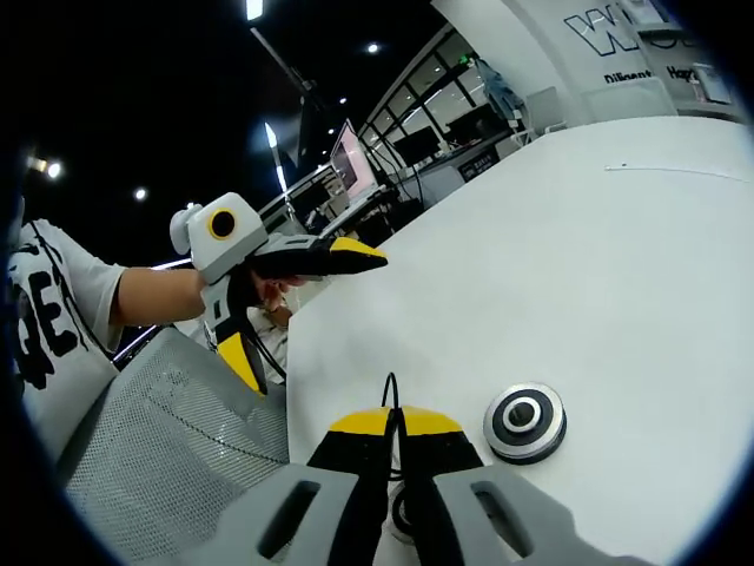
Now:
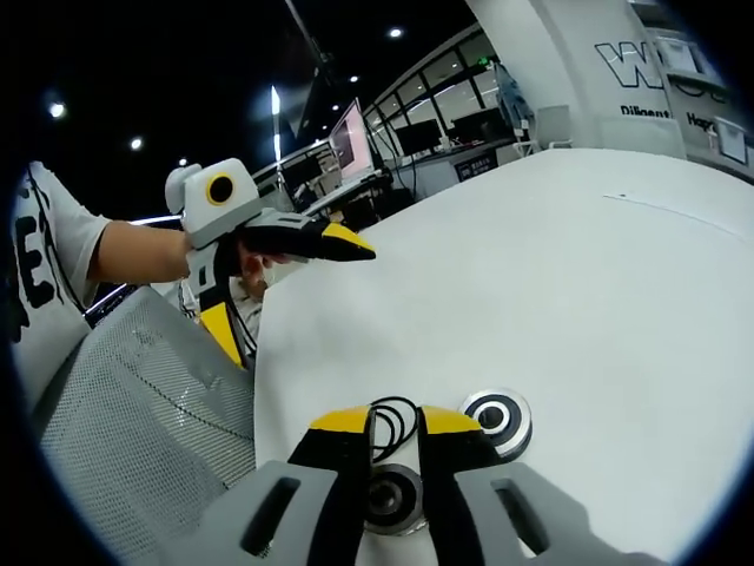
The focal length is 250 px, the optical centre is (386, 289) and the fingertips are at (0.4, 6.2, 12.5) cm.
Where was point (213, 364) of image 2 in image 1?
[248, 397]
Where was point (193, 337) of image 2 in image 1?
[224, 373]
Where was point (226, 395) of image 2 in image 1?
[265, 425]
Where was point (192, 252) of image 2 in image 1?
[206, 288]
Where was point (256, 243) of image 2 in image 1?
[267, 270]
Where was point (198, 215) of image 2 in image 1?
[205, 251]
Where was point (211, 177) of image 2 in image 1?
[211, 213]
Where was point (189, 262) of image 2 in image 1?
[203, 298]
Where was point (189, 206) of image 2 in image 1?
[194, 245]
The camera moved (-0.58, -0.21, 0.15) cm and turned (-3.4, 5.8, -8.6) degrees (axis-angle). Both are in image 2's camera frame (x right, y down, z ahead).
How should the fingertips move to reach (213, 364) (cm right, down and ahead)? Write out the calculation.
Same point in image 1: (248, 397)
Lens distortion: too large to triangulate
Depth ≈ 23.3 cm
Right of the camera ≈ -20.4 cm
Down from the camera ≈ 8.8 cm
From the fingertips = (right, down, depth) − fingertips = (-20.4, 8.8, 23.3) − (0.4, 6.2, 12.5) = (-20.8, 2.6, 10.8) cm
Would closing now pinch that exact spot? no
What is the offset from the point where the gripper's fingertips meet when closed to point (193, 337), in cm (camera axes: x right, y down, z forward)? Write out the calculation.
Same point in image 1: (224, 373)
Lens distortion: too large to triangulate
Depth ≈ 23.5 cm
Right of the camera ≈ -23.7 cm
Down from the camera ≈ 5.9 cm
From the fingertips = (right, down, depth) − fingertips = (-23.7, 5.9, 23.5) − (0.4, 6.2, 12.5) = (-24.1, -0.3, 11.0) cm
Would closing now pinch that exact spot? no
